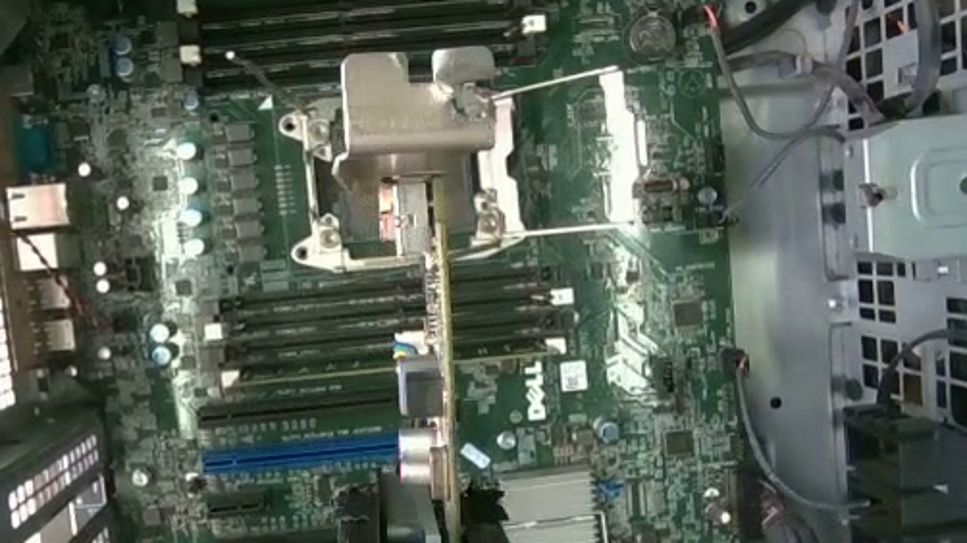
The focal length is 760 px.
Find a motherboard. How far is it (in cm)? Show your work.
Pixel: (232, 245)
Endpoints: (35, 309), (727, 266)
Span in pixels = sqrt((727 - 35)^2 + (309 - 266)^2) = 693 px
Physical span: about 30.3 cm
Distance = focal length * physical span / span in pixels = 760 * 30.3 / 693 = 33.2 cm
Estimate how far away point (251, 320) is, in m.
0.330
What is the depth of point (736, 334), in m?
0.356
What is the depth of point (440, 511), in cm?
14.2
